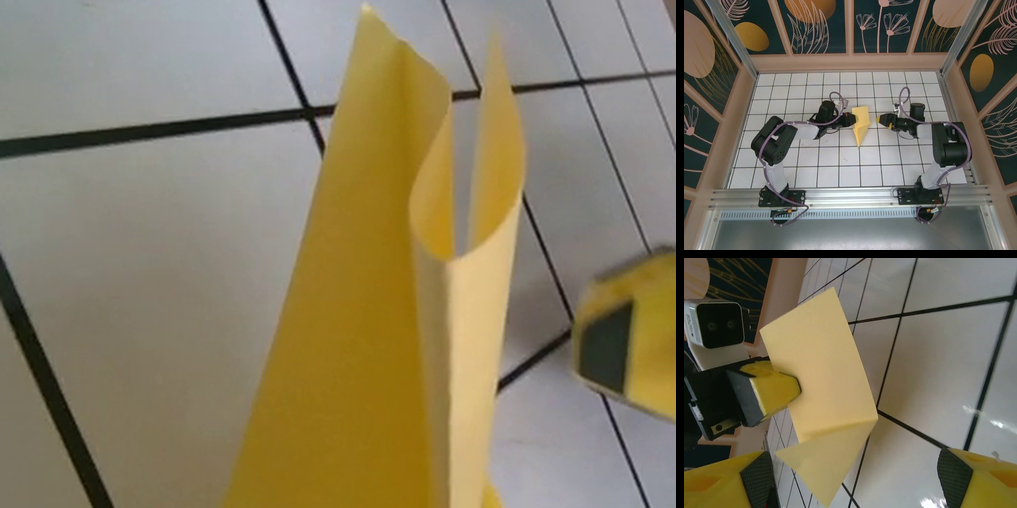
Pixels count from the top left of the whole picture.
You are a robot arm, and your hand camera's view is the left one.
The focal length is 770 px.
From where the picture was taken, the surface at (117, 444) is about 15.7 centimetres away.
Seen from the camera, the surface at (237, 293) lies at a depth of 18.9 centimetres.
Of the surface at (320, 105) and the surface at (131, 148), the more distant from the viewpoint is the surface at (320, 105).
